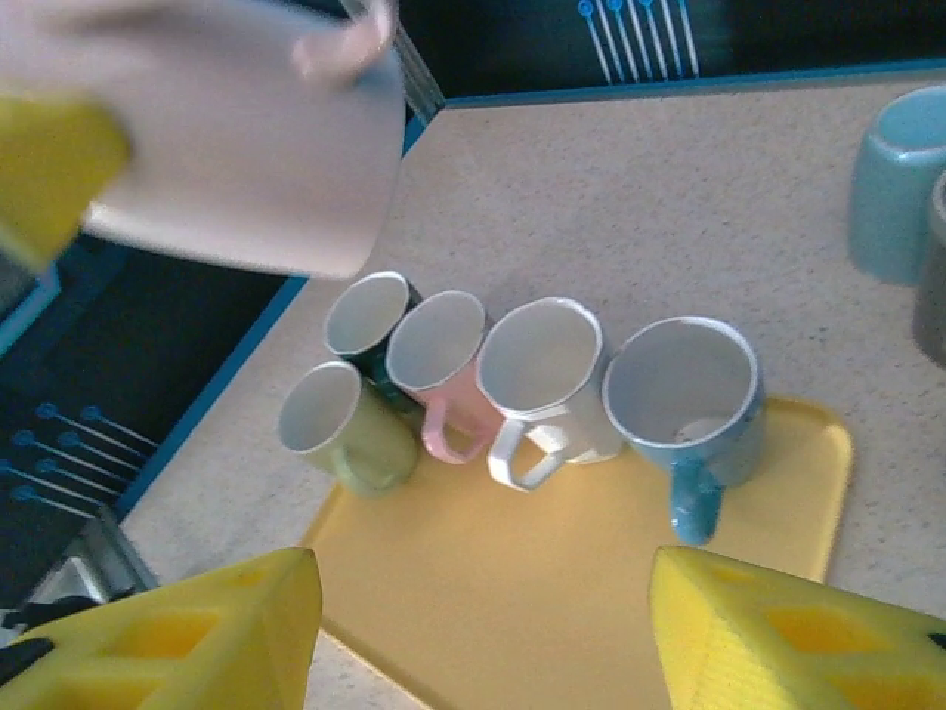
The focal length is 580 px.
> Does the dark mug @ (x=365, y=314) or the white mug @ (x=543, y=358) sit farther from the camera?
the dark mug
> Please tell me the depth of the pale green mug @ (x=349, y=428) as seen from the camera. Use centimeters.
approximately 42.3 cm
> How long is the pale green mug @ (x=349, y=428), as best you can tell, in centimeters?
approximately 11.7 cm
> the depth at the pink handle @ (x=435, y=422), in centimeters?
approximately 38.6 cm
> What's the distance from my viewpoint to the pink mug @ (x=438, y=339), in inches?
approximately 17.2 in
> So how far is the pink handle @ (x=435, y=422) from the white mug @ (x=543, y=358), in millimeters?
approximately 84 mm
